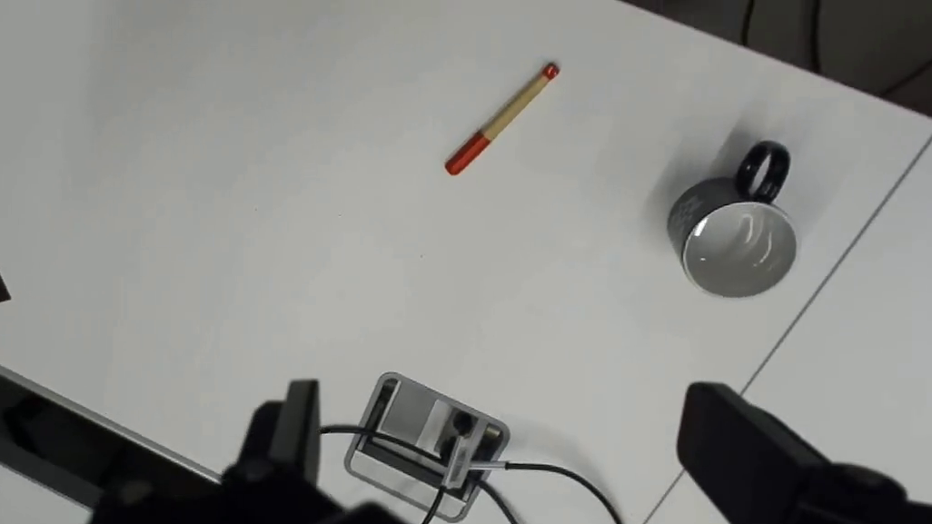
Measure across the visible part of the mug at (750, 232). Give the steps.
Real size ≈ 10.3 cm
Edges: (714, 178), (780, 278)
Size in pixels = √((780 - 714)² + (278 - 178)²) = 120 px
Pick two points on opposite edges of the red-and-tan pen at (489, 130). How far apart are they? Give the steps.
Real size ≈ 13.6 cm
Edges: (448, 172), (555, 65)
Size in pixels = √((555 - 448)² + (172 - 65)²) = 151 px
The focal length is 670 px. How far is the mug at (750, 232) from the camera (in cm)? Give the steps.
Depth = focal length · real size / size in pixels = 670 · 10.3 / 120 = 57.5 cm
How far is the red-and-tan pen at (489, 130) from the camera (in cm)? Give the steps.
Depth = focal length · real size / size in pixels = 670 · 13.6 / 151 = 60.3 cm
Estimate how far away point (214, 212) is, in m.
0.761
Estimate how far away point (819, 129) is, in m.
0.576
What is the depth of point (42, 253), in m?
0.851
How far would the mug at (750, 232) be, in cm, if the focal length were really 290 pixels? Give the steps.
Depth = focal length · real size / size in pixels = 290 · 10.3 / 120 = 24.9 cm
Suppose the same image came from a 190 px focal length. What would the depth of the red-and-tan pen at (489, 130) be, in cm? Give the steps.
Depth = focal length · real size / size in pixels = 190 · 13.6 / 151 = 17.1 cm
